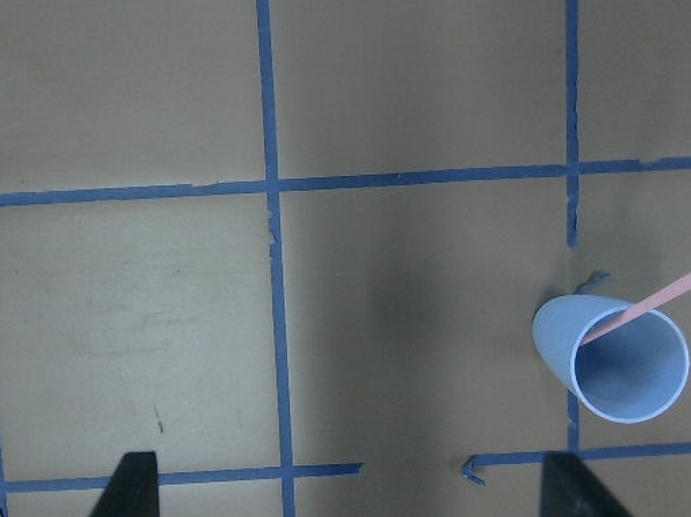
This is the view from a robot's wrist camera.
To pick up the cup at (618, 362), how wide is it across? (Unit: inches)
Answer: 3.1 inches
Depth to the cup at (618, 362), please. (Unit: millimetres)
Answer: 479 millimetres
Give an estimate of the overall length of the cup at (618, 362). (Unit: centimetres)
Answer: 11.0 centimetres
